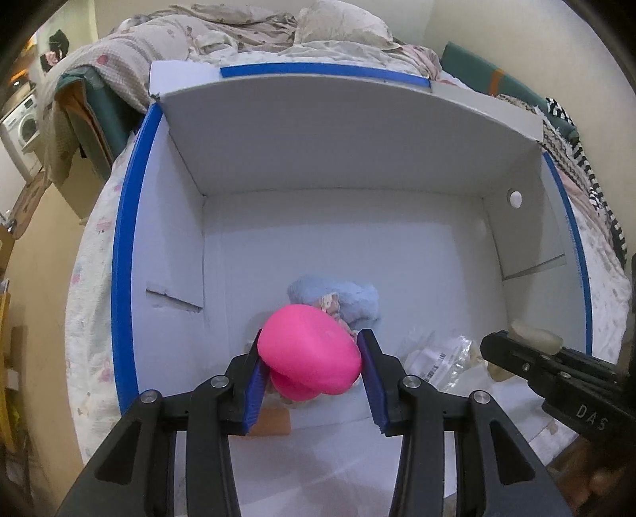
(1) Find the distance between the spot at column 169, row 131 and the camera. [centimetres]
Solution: 12cm
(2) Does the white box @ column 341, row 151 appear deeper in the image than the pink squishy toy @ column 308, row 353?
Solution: yep
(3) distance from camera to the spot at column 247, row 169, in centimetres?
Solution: 18cm
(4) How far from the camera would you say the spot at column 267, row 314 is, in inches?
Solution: 8in
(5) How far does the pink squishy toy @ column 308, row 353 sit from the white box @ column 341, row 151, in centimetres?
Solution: 15cm
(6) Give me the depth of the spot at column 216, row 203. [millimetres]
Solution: 212mm
